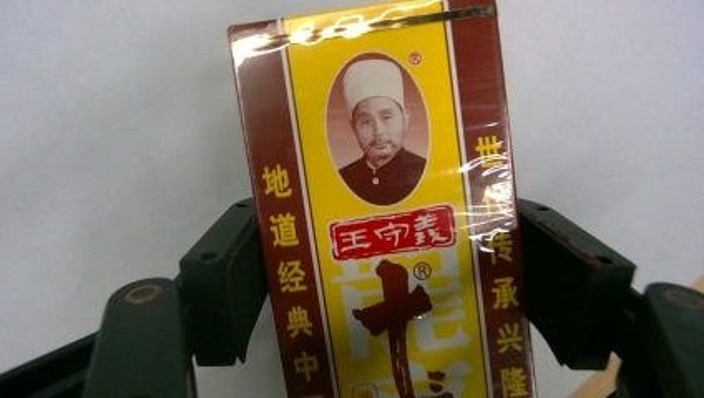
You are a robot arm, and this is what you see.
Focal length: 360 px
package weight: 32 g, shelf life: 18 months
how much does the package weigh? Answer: 32 g
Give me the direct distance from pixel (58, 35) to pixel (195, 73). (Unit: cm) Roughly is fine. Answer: 4 cm
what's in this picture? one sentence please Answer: a black gripper is holding a yellow and dark red box with chinese writing and an oval portrait of a man in a tall white hat, against a plain pale background.
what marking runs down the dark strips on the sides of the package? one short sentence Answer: yellow chinese characters run down both dark strips.
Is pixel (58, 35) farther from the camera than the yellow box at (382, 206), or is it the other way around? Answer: pixel (58, 35)
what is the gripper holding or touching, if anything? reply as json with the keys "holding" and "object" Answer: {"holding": true, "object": "yellow and dark red box with chinese writing"}
